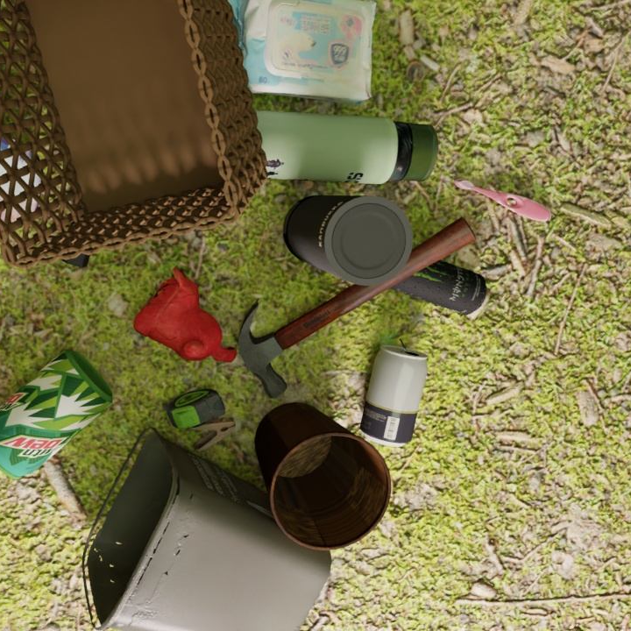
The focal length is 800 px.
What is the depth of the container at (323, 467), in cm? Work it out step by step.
Edges: (311, 405), (312, 549)
Real size across the view ≈ 16.6 cm
Size in pixels = √((312 − 311)² + (549 − 405)²) = 144 px
Distance from the camera = focal length × real size ÷ size in pixels = 800 × 16.6 ÷ 144 = 92.2 cm
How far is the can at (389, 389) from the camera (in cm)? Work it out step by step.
Edges: (404, 347), (382, 445)
Real size across the view ≈ 12.3 cm
Size in pixels = √((404 − 382)² + (445 − 347)²) = 100 px
Distance from the camera = focal length × real size ÷ size in pixels = 800 × 12.3 ÷ 100 = 98.4 cm
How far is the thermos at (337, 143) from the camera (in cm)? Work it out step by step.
Edges: (261, 144), (437, 153)
Real size across the view ≈ 20.1 cm
Size in pixels = √((437 − 261)² + (153 − 144)²) = 176 px
Distance from the camera = focal length × real size ÷ size in pixels = 800 × 20.1 ÷ 176 = 91.4 cm
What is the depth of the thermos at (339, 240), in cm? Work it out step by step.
Edges: (283, 239), (412, 239)
Real size across the view ≈ 13.6 cm
Size in pixels = 412 − 283 = 129 px
Distance from the camera = focal length × real size ÷ size in pixels = 800 × 13.6 ÷ 129 = 84.3 cm
